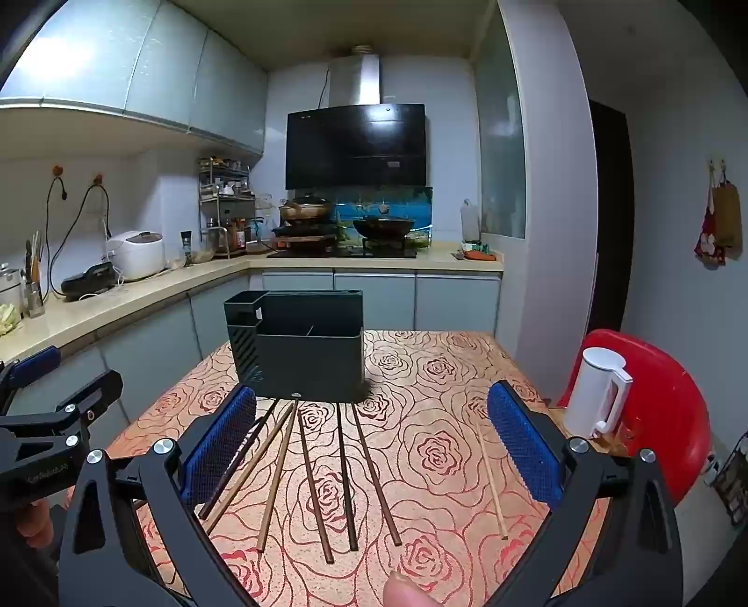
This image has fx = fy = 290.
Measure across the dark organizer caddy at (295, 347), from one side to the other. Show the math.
Real size ≈ 16.0 cm
Opposite edges: (295, 291), (295, 393)
Size in the image = 393 − 291 = 102 px
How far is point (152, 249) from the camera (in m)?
0.960
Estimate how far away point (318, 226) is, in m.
1.406
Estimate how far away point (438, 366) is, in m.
0.542
